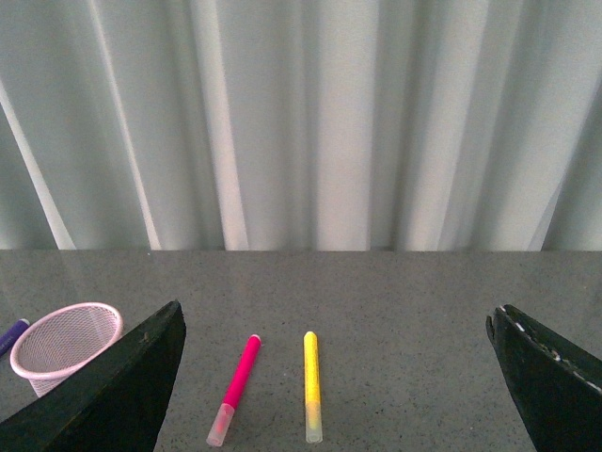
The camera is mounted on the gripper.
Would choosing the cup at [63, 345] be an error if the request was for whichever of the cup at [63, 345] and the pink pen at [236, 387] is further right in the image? yes
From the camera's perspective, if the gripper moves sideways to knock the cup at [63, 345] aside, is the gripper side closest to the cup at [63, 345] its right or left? left
